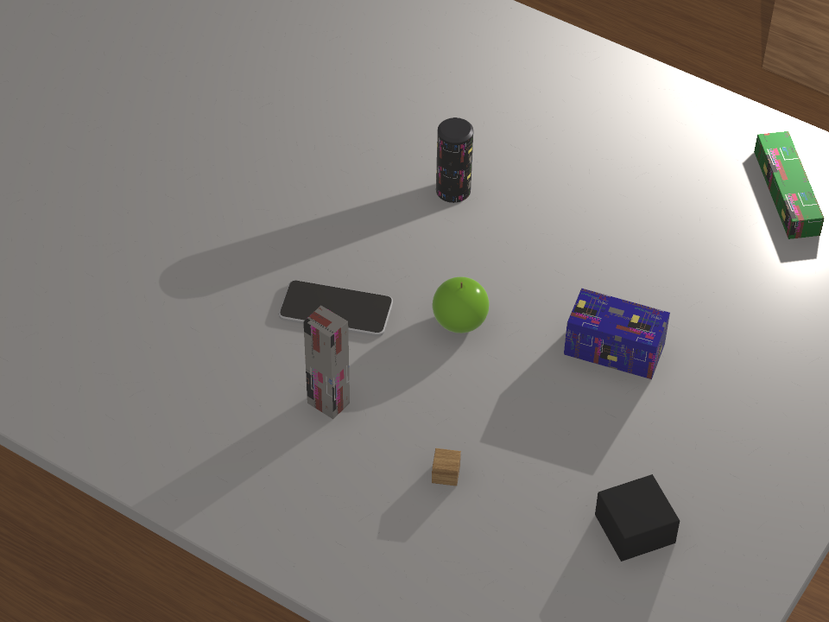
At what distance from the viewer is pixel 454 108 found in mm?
3100

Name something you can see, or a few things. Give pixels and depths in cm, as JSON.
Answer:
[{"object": "phone", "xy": [341, 301], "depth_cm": 281.8}, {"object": "cube", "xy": [446, 466], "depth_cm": 259.5}]

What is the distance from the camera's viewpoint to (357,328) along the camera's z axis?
2785mm

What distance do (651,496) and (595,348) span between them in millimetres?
273

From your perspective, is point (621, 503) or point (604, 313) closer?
point (621, 503)

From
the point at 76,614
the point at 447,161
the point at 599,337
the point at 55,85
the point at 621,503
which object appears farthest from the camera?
the point at 76,614

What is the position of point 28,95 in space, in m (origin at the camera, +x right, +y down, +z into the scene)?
(-0.613, -0.342, 3.109)

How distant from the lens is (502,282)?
2.857m

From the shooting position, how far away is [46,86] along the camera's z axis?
122.93 inches

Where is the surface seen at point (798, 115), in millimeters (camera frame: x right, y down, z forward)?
(859, -438, 4377)

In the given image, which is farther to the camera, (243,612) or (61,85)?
(243,612)

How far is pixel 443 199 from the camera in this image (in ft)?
9.710

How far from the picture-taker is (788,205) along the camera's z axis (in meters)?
2.914

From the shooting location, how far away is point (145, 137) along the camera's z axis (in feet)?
10.001

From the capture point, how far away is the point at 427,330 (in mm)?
2796

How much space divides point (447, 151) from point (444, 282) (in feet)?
0.723

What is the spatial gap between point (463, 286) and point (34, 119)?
2.577 feet

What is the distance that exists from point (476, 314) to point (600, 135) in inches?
18.49
